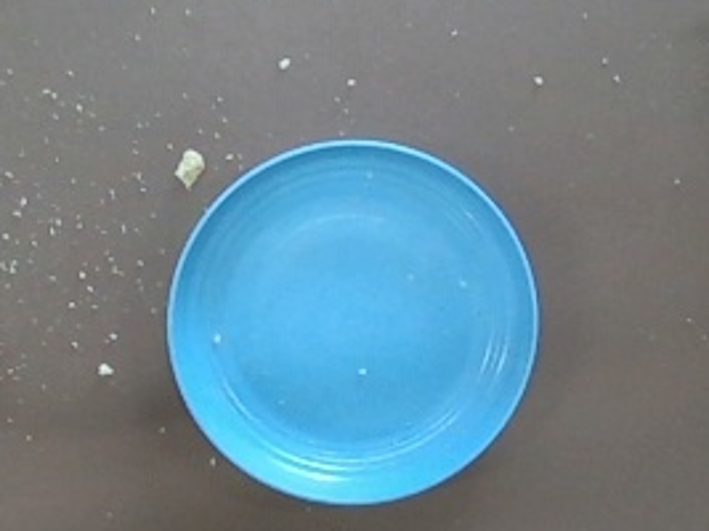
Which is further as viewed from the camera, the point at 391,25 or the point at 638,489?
the point at 638,489

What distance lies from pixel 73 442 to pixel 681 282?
35.3cm

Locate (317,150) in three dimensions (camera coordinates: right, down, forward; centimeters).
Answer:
(-2.0, -6.0, 54.2)

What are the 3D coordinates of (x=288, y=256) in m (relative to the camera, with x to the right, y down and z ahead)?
(-0.037, -0.005, 0.561)

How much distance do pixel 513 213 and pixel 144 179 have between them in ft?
0.666

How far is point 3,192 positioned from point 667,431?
1.297ft

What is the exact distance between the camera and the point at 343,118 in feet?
1.842

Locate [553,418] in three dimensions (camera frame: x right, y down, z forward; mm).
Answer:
(112, 87, 588)

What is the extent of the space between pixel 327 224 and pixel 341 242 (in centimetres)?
1.3

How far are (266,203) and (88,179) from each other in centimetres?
9.9

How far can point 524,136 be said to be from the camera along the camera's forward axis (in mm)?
569

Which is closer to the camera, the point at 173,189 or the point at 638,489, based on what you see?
the point at 173,189

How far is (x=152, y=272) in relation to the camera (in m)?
0.564

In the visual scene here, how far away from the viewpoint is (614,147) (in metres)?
0.573

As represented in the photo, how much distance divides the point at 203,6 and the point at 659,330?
1.012ft

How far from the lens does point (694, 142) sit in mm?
575

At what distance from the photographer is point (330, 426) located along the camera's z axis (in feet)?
1.886

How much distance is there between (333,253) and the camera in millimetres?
563

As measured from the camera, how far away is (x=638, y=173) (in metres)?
0.575

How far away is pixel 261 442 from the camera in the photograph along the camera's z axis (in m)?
0.567
